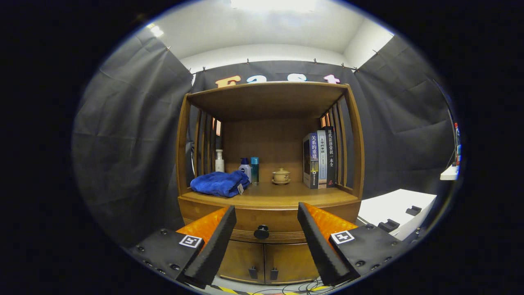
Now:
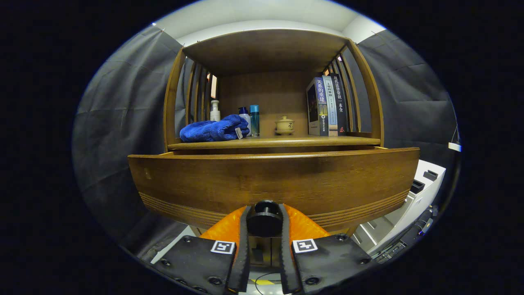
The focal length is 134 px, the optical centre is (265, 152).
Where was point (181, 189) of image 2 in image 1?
hidden
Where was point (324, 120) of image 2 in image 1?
[315, 175]
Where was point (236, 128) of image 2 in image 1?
[238, 186]
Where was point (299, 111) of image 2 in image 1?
[295, 160]
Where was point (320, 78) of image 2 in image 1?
[314, 134]
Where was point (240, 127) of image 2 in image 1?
[242, 182]
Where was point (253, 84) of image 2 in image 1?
[254, 131]
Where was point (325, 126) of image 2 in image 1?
[315, 181]
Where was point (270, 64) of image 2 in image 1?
[271, 114]
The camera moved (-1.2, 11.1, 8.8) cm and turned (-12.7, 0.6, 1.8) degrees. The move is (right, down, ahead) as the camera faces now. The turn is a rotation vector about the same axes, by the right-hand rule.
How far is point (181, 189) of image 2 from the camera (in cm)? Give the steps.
Same point in image 1: hidden, so can't triangulate
Estimated depth ≈ 15.7 cm
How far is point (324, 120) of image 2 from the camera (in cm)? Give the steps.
Same point in image 1: (315, 175)
Lens distortion: too large to triangulate
Estimated depth ≈ 41.8 cm
